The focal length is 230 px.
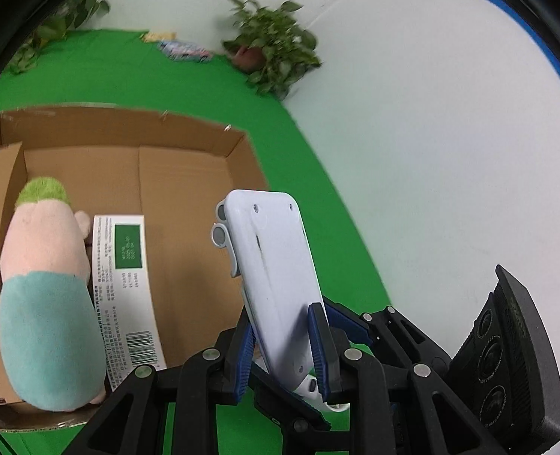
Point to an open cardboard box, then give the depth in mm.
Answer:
(115,116), 258 mm

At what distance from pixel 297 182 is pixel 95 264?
0.534 m

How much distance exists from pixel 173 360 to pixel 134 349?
0.064m

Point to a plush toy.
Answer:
[44, 290]

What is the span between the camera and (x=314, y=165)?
76.6 cm

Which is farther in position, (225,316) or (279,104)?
(279,104)

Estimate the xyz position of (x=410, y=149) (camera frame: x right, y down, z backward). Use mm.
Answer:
(392, -248, -598)

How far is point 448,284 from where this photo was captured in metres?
0.528

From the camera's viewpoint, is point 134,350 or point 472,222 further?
point 472,222

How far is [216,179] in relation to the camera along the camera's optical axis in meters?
0.413

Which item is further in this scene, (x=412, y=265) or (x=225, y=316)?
(x=412, y=265)

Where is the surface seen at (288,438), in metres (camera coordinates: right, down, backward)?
(0.004, 0.116, -0.089)

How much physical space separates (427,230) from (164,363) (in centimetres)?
68.7

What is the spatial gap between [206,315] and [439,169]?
679 mm

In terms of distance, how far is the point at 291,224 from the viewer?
0.132m

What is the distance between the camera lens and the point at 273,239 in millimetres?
118

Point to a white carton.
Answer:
(126,283)

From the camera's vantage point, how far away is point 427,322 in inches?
22.20

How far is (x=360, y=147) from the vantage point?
715 mm

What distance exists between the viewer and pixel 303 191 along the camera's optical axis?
2.045 feet
